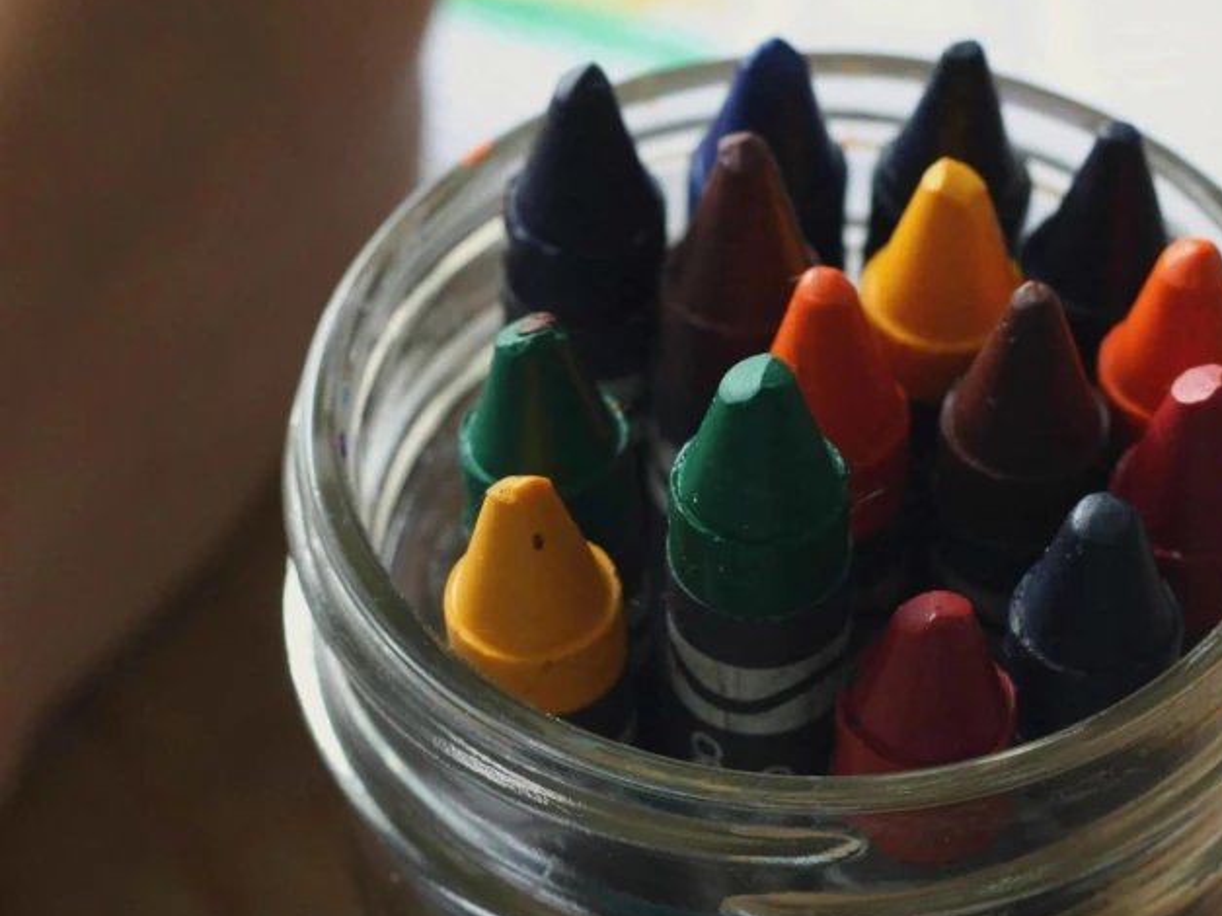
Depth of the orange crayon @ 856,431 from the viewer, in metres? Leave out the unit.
0.186
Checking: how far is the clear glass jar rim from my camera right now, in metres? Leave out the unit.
0.171
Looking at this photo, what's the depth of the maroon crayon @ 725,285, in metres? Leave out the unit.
0.190
